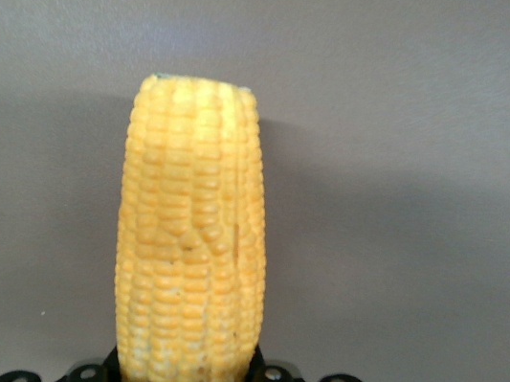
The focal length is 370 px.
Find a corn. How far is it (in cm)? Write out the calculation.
Location: (190, 264)
Edges: (117, 255), (264, 261)
Size in the image = √((264 − 117)² + (261 − 255)²) = 147 px
True size ≈ 4.7 cm
Depth = focal length × true size / size in the image = 370 × 4.7 / 147 = 11.8 cm
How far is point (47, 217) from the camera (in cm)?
17.0
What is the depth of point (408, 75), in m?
0.15
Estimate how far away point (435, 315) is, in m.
0.18
